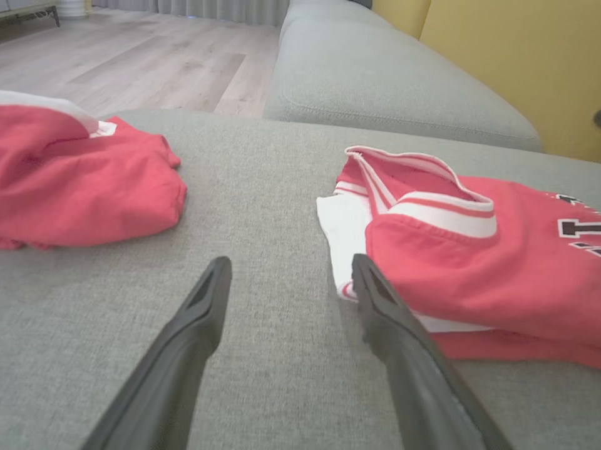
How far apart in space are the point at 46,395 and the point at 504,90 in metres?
1.028

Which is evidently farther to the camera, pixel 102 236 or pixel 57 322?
pixel 102 236

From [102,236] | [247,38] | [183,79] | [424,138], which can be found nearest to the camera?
[102,236]

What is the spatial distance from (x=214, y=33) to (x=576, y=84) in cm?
272.3

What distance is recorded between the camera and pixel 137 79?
1.522 metres

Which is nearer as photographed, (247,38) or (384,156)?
(384,156)

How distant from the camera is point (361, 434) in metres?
0.136

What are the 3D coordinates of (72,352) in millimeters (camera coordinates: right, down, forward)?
(-115, 64, 145)

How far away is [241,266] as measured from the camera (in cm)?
19.4

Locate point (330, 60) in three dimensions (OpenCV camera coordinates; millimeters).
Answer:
(69, -374, 712)

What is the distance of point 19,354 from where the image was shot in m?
0.141

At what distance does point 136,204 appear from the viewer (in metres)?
0.179

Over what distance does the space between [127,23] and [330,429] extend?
335.6 cm

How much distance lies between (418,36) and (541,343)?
1609mm

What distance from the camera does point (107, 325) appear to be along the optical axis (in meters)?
0.156

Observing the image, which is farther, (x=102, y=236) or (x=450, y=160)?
(x=450, y=160)

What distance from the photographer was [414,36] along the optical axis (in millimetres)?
1461

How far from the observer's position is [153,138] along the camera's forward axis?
10.24 inches

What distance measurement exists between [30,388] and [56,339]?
0.025 m

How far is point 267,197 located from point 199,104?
1.292m

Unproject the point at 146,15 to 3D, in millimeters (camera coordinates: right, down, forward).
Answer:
(-1457, -1992, 2870)

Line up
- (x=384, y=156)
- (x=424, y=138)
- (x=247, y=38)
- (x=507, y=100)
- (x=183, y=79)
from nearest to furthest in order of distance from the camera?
(x=384, y=156) < (x=424, y=138) < (x=507, y=100) < (x=183, y=79) < (x=247, y=38)

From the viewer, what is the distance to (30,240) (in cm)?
16.4
